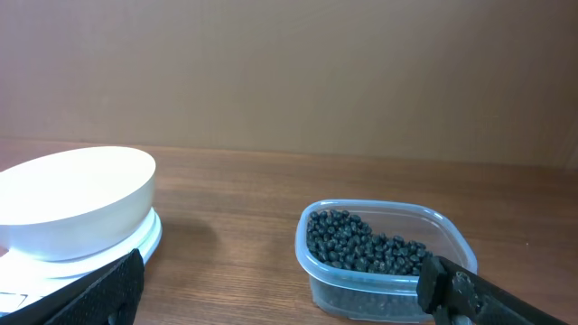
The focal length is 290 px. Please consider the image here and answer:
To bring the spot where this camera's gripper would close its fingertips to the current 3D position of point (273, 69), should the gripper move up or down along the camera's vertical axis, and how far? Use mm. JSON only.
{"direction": "up", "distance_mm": 215}

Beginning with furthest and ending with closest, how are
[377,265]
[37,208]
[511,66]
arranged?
[511,66]
[37,208]
[377,265]

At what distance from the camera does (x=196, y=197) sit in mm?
473

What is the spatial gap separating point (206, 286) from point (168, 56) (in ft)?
1.492

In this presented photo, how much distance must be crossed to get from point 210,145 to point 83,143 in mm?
300

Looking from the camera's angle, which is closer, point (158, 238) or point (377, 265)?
point (377, 265)

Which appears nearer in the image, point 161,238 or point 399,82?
point 161,238

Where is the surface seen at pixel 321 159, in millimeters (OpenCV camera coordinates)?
(73, -6, 609)

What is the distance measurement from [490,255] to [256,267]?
295mm

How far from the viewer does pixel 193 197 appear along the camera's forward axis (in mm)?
473

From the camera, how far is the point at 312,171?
1.845 ft

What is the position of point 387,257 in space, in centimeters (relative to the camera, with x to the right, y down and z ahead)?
(10.7, 10.0, 30.5)

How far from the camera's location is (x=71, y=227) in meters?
0.258

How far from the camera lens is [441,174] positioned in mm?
557

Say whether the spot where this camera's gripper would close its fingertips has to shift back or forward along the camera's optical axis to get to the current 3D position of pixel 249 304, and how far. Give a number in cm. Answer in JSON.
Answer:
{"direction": "forward", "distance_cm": 20.2}

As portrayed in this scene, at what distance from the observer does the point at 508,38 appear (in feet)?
1.646

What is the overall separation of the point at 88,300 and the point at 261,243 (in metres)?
0.318

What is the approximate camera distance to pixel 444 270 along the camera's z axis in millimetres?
85

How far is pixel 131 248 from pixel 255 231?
15.1 cm

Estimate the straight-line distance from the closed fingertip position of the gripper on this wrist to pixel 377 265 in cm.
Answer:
21.8

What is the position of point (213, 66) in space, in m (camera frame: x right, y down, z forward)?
(-0.142, -0.188, 0.575)

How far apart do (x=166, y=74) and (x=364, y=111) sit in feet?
1.331

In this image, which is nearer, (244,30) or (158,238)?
(158,238)

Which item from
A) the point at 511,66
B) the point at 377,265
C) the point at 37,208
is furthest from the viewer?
the point at 511,66

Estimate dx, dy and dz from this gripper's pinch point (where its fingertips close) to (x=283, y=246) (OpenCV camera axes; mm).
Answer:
(-3, 72, 279)

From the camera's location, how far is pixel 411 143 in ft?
1.982

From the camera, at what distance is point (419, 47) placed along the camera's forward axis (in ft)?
1.714
